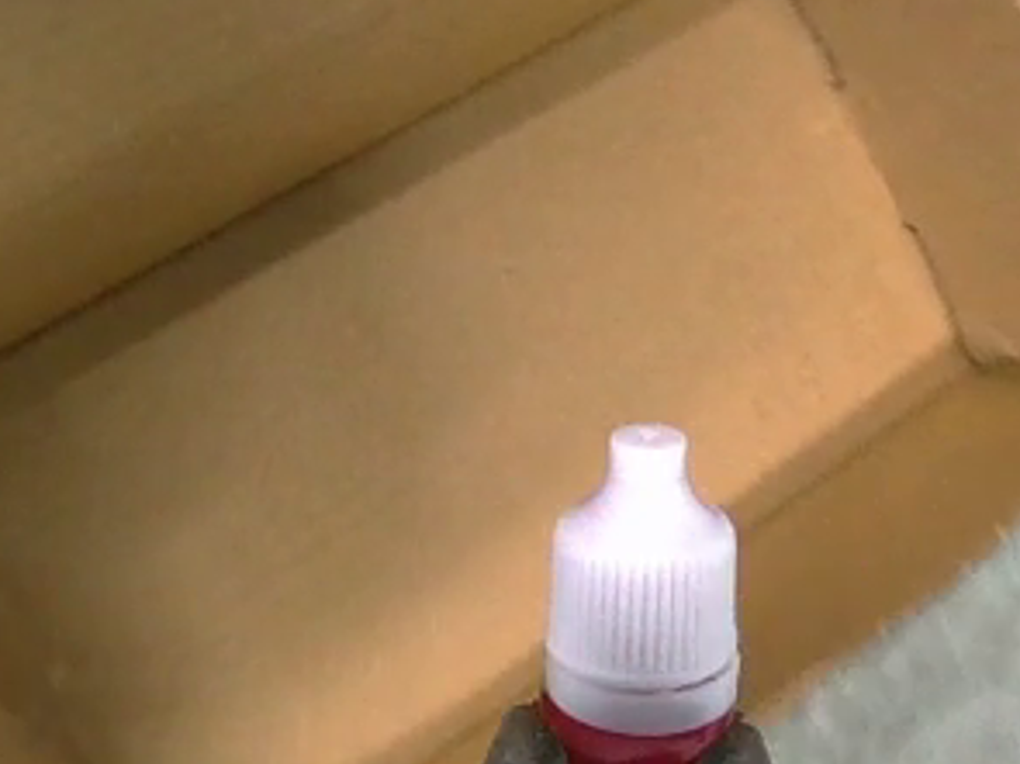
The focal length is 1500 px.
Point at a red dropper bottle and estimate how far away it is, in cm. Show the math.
Position in the image: (644, 637)
Edges: (554, 727), (727, 727)
Span in pixels = 727 - 554 = 173 px
Physical span: about 1.5 cm
Distance from the camera = focal length * physical span / span in pixels = 1500 * 1.5 / 173 = 13.0 cm
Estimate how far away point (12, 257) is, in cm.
18.5
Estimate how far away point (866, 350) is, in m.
0.272
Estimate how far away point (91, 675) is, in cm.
22.1
